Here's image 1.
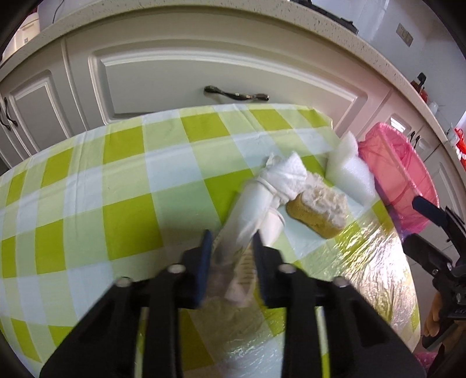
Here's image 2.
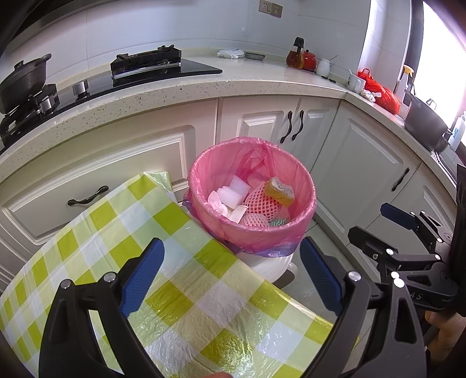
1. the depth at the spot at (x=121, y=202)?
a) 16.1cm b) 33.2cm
b
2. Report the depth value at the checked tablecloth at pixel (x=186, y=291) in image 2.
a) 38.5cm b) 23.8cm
b
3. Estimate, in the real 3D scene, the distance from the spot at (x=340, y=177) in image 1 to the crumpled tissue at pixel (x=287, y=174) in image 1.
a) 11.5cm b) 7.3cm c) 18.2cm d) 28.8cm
a
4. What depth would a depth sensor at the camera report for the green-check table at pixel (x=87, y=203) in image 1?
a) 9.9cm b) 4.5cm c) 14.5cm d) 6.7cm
c
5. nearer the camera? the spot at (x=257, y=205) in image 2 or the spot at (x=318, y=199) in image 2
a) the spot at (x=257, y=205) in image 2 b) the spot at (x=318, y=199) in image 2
a
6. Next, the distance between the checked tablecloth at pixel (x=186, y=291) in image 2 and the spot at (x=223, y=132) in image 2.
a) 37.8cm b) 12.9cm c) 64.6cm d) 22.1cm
a
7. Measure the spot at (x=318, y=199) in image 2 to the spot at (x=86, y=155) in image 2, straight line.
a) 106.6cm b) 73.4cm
a
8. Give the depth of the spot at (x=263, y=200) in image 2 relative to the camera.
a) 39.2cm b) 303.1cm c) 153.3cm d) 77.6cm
a
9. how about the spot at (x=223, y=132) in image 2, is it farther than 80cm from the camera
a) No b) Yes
a
